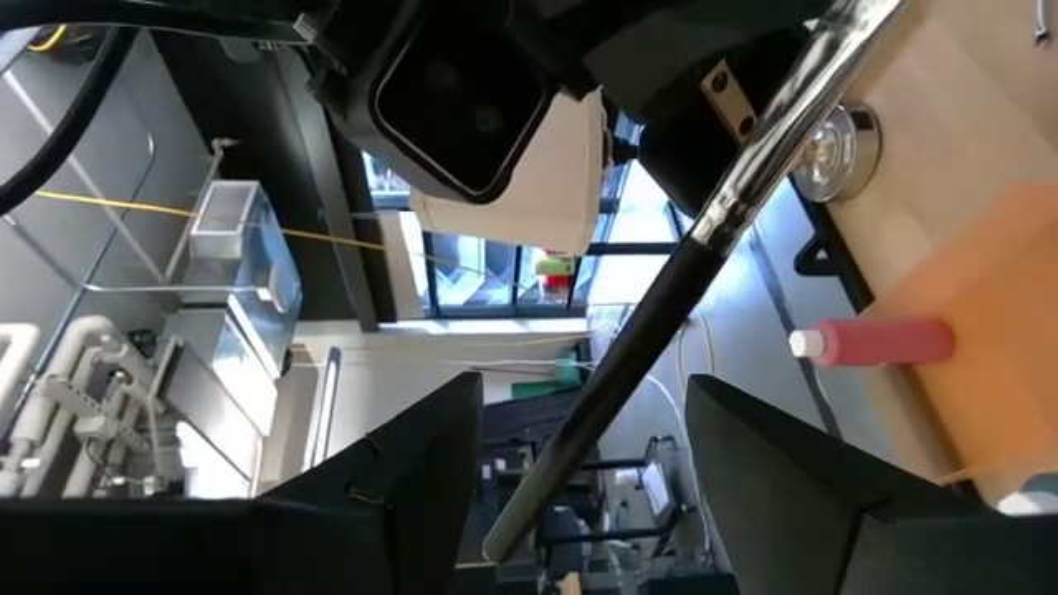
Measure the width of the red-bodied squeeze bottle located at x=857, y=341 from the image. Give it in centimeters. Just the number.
4.4
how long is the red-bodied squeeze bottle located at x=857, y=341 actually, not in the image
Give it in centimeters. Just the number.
16.7
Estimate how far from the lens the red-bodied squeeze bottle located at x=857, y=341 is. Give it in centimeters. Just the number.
53.7
